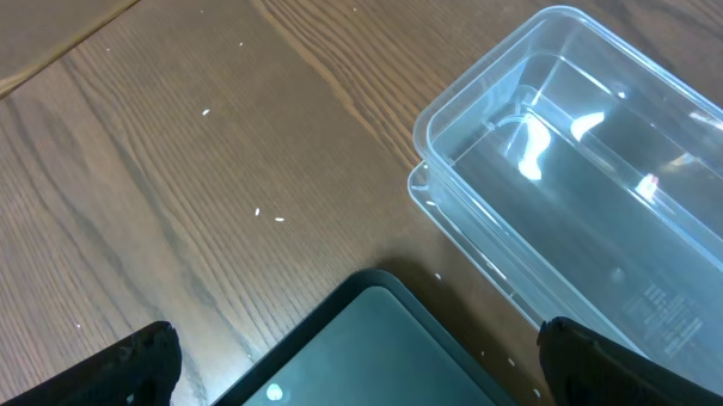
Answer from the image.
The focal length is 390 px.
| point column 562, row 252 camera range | 0.300 metres |
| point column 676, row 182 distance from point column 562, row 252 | 0.089 metres |
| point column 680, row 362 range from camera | 0.271 metres |
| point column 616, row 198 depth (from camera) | 0.305 metres |
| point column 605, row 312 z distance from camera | 0.285 metres |
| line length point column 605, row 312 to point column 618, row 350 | 0.255 metres |
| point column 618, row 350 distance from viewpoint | 0.073 metres |
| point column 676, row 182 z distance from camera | 0.270 metres |
